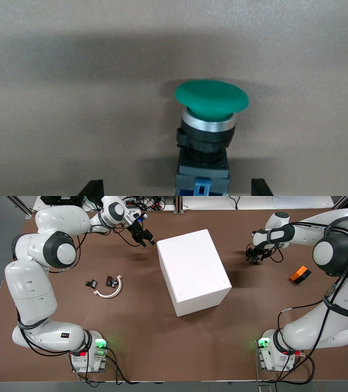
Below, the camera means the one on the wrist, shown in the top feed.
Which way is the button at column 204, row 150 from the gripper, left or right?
Right
